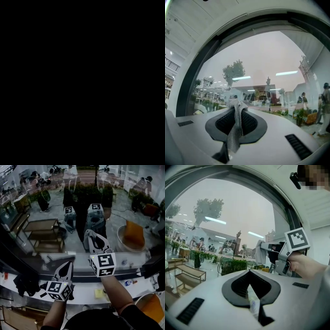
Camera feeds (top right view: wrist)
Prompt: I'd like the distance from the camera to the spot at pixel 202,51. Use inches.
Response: Around 19 in.

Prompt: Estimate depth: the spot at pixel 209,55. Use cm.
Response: Around 64 cm.

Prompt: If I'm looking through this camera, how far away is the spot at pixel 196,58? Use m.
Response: Around 0.42 m.

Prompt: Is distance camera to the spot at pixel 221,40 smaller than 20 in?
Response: Nope.

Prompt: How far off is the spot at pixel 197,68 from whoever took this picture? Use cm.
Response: Around 44 cm.

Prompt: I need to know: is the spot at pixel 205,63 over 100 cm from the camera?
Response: Nope.

